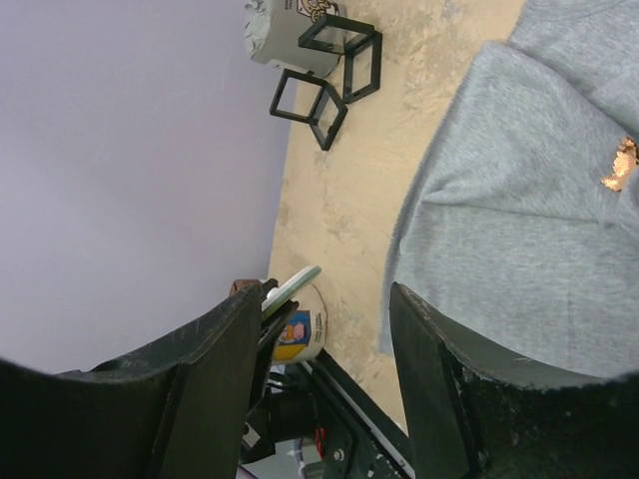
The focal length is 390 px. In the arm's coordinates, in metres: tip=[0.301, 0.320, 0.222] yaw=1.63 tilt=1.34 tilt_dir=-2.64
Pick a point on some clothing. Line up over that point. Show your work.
Clothing: pixel (513, 239)
Spot straight below the gripper: (607, 305)
Error right in the picture ≈ -0.058 m
Error up in the picture ≈ 0.053 m
Picture right, in the arm's axes = (cos(yaw), sin(yaw)) = (cos(1.63), sin(1.63)) = (-0.059, 0.998)
Picture up, in the arm's axes = (-sin(yaw), cos(yaw)) = (-0.998, -0.059)
Move = error right · picture right + error up · picture up = -0.058 · (-0.059, 0.998) + 0.053 · (-0.998, -0.059) = (-0.049, -0.061) m
Goal = tip + move = (0.301, 0.320) + (-0.049, -0.061) = (0.252, 0.259) m
Distance to move = √((-0.049)² + (-0.061)²) = 0.078 m
Lined up before the move (within 0.02 m)? 0.078 ≥ 0.02, so no
